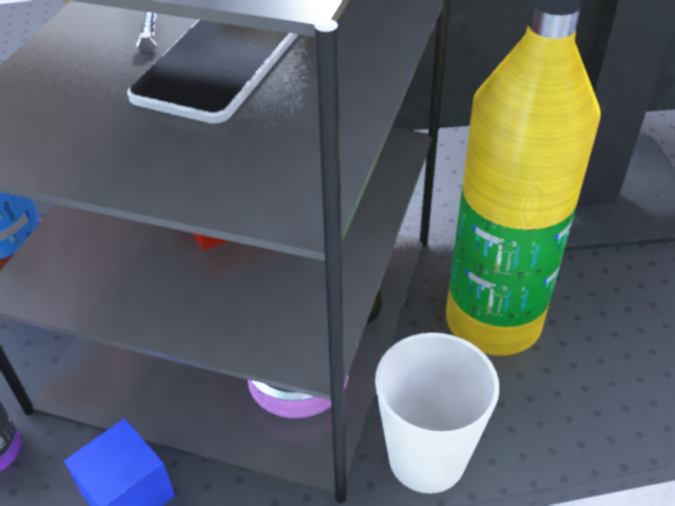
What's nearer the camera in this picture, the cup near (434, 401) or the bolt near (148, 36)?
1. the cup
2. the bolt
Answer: 2. the bolt
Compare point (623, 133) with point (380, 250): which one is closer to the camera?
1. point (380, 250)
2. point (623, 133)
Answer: 1. point (380, 250)
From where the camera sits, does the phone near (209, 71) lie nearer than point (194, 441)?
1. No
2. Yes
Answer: 2. Yes
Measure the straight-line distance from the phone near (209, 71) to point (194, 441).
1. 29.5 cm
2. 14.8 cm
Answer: 1. 29.5 cm
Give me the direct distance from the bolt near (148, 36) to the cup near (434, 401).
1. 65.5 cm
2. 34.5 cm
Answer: 2. 34.5 cm
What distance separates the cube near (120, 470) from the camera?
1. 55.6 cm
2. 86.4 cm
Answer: 1. 55.6 cm
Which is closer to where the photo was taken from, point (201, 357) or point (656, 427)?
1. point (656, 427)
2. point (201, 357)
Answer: 2. point (201, 357)
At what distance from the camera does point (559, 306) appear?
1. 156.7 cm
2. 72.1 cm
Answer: 2. 72.1 cm
